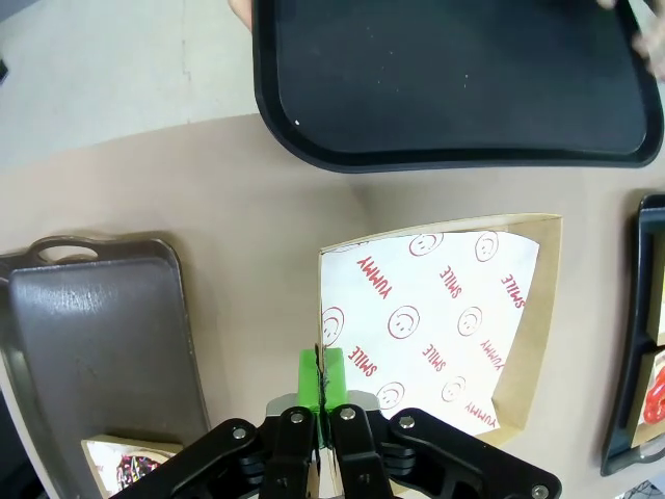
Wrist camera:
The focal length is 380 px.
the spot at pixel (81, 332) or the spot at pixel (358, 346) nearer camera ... the spot at pixel (358, 346)
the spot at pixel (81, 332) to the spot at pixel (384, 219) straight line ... 34.6 centimetres
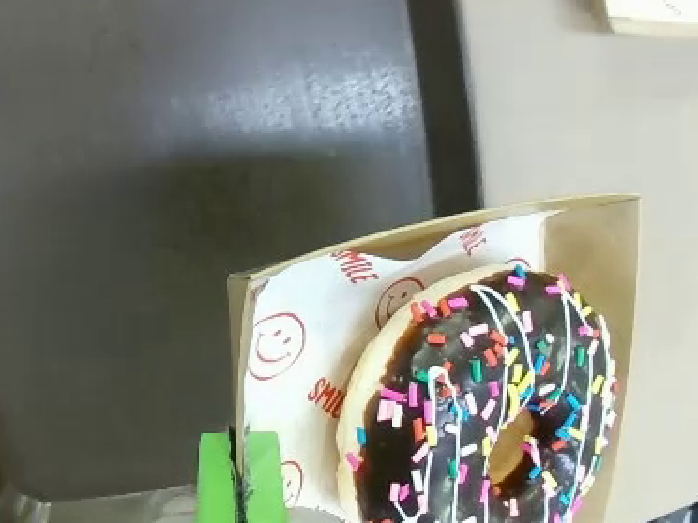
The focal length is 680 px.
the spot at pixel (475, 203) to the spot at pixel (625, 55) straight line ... 13.2 centimetres
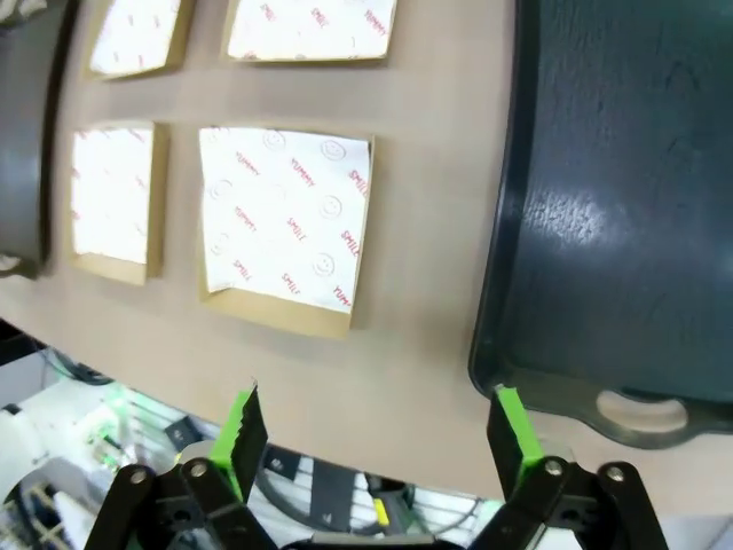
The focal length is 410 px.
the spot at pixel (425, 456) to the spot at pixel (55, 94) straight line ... 55.5 centimetres
